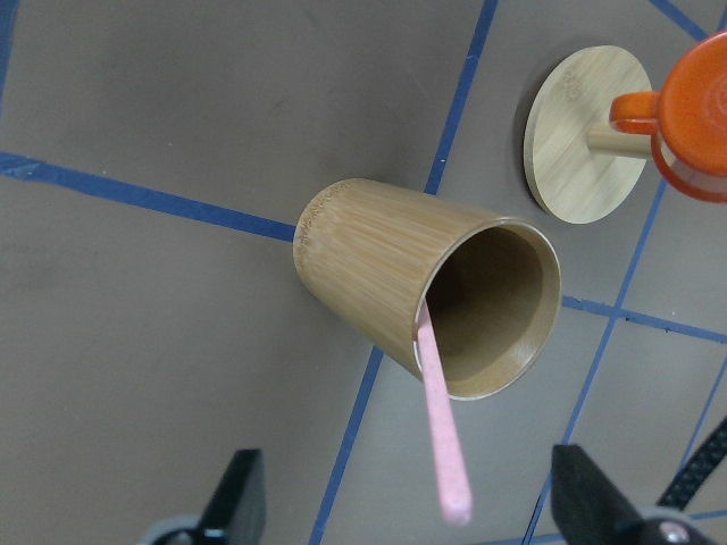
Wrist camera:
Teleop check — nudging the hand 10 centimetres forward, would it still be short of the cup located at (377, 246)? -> no
